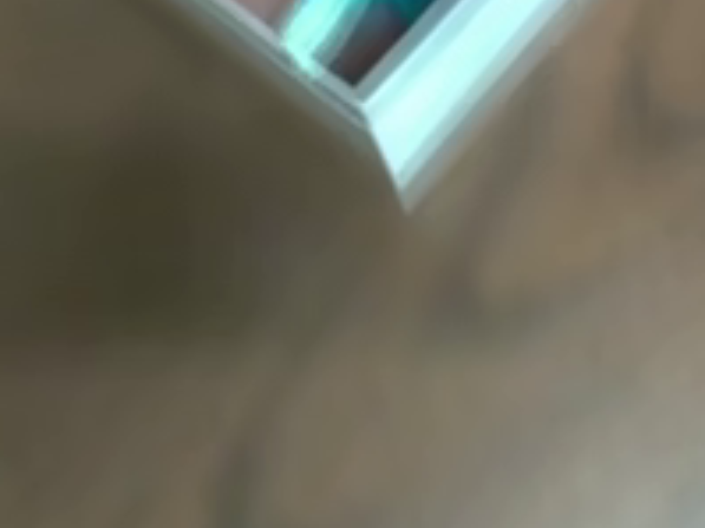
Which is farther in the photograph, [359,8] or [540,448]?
[359,8]

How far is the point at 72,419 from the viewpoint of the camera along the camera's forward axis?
0.428 metres

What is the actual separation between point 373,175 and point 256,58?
66 mm

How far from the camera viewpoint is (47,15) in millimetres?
467

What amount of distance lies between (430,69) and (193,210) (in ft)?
0.417

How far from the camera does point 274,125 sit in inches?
17.32

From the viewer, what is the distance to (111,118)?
1.483 ft

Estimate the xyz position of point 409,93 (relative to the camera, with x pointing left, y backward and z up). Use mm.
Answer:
(-17, -353, 53)

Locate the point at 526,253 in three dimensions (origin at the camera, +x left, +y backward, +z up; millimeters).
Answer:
(-62, -415, 4)

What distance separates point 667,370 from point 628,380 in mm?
14

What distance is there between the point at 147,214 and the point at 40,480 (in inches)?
4.14

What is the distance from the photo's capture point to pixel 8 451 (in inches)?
16.90

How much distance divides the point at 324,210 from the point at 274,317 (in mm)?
43

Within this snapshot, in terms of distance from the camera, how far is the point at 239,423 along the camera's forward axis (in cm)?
41.8

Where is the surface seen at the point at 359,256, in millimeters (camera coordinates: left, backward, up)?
(-2, -423, 3)

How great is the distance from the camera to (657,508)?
390mm

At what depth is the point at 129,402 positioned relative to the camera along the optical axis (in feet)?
1.397

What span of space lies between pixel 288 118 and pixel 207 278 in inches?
2.69

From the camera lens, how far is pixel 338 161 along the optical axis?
0.433 meters
